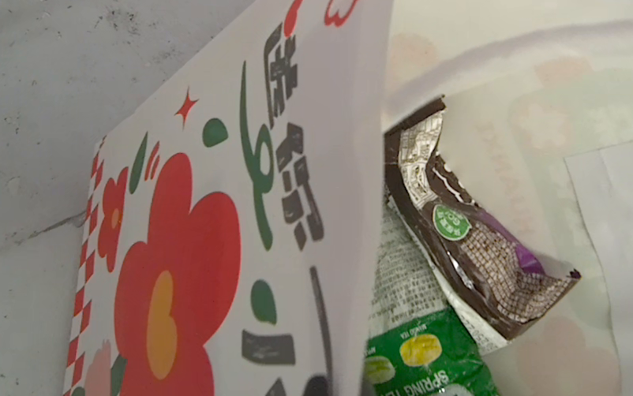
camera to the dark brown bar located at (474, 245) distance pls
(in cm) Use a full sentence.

By my estimate, the dark brown bar located at (474, 245) is 22.4 centimeters from the camera.

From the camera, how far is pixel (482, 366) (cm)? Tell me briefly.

The camera is separated from pixel (482, 366) by 22.5 centimeters.

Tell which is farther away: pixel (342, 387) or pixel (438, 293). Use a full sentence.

Between pixel (342, 387) and pixel (438, 293), the object deeper in the scene is pixel (438, 293).

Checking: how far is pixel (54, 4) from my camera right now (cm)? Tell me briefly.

The distance between the lens and pixel (54, 4) is 34.8 centimeters.

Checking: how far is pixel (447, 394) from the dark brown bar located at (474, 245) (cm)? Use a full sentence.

As the crow flies, pixel (447, 394) to the dark brown bar located at (474, 245) is 5.6 centimeters.

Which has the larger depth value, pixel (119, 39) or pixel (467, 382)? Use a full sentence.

From the camera's viewpoint, the farther of pixel (119, 39) and pixel (467, 382) is pixel (119, 39).

